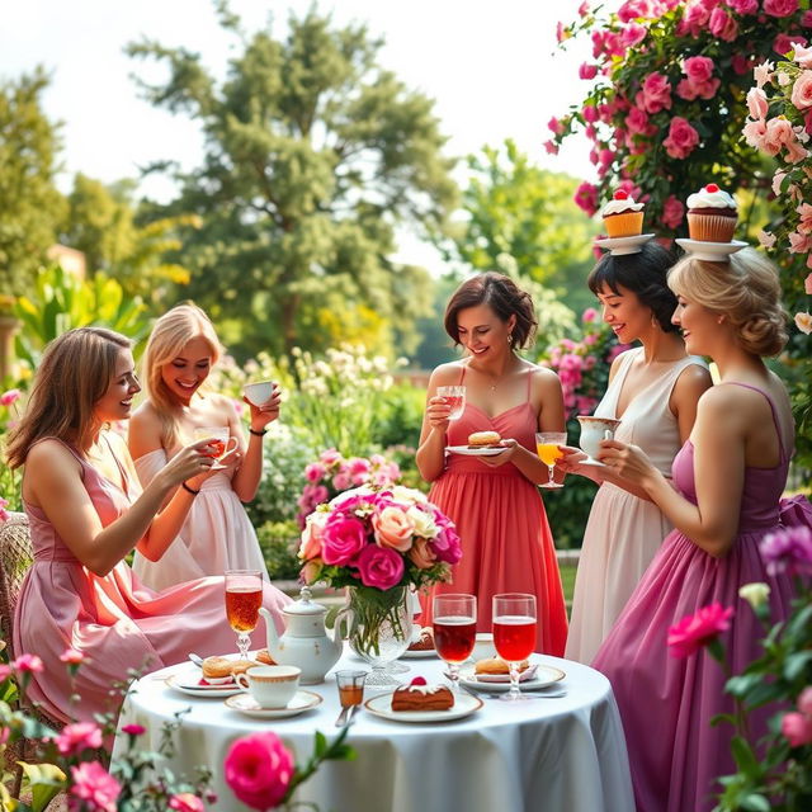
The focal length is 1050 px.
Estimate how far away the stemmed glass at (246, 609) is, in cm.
284.0
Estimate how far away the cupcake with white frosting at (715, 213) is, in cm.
322.9
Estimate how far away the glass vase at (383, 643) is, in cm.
280.3
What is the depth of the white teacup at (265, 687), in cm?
254.5
